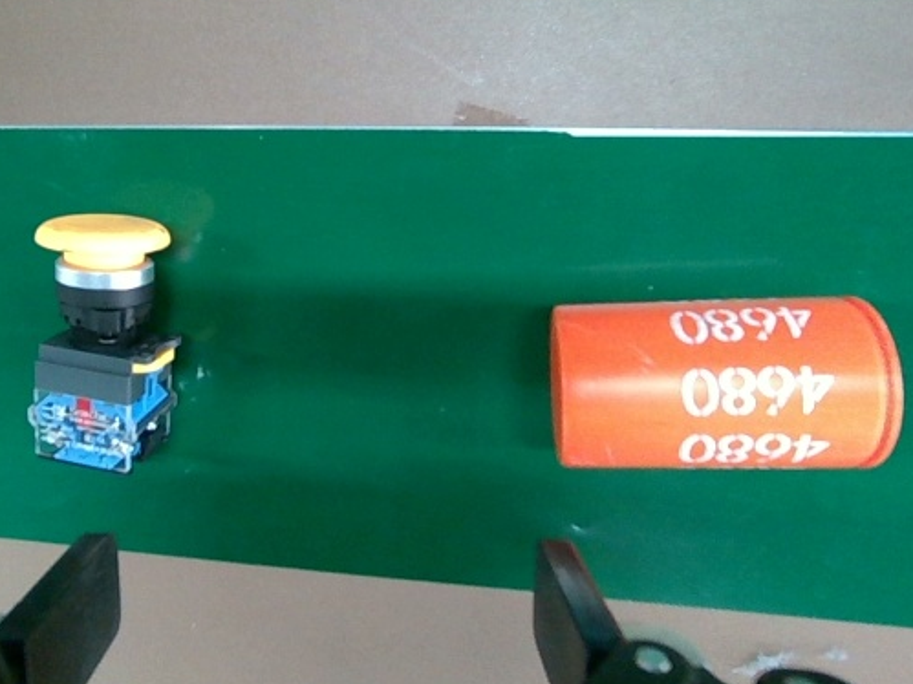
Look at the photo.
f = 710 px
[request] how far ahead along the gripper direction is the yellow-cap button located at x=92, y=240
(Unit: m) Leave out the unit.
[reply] 0.05
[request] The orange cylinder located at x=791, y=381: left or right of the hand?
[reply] right
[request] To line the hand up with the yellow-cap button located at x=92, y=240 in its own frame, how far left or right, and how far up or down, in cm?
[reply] 7 left; 7 up
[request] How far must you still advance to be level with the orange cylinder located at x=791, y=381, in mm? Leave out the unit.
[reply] 18
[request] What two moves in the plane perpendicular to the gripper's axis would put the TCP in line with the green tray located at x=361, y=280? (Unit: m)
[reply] 0.01 right; 0.06 up
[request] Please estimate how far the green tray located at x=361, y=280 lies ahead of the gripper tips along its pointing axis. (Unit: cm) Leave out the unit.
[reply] 7
